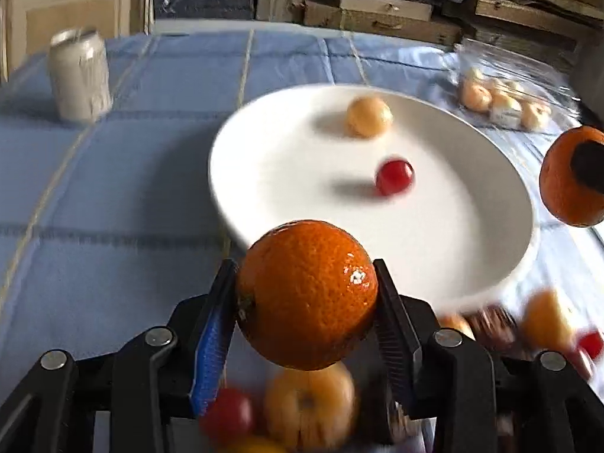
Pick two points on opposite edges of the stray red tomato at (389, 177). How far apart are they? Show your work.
Real size ≈ 3.0 cm
Edges: (375, 181), (413, 171)
Apparent size = √((413 - 375)² + (181 - 171)²) = 39 px
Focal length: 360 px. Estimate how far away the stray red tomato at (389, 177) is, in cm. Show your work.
Depth = focal length · real size / apparent size = 360 · 3.0 / 39 = 27.7 cm
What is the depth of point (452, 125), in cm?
34.1
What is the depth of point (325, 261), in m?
0.10
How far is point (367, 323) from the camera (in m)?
0.10
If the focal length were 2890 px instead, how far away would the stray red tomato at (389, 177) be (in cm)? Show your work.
Depth = focal length · real size / apparent size = 2890 · 3.0 / 39 = 222.3 cm
